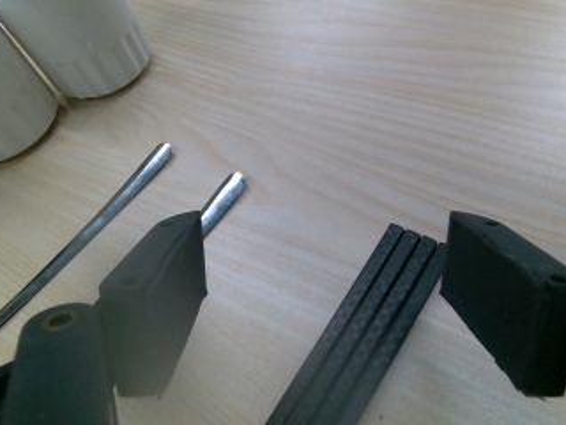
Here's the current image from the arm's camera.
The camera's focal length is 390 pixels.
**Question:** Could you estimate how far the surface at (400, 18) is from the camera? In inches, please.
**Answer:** 8.9 inches

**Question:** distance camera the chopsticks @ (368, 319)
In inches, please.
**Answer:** 5.2 inches

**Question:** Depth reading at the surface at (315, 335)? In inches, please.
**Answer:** 5.3 inches

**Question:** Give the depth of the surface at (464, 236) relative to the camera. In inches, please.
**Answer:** 3.5 inches

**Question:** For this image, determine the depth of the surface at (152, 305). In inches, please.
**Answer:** 2.7 inches

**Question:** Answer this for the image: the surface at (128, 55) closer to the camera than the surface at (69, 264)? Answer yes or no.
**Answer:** No

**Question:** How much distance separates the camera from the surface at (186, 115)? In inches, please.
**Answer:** 8.2 inches

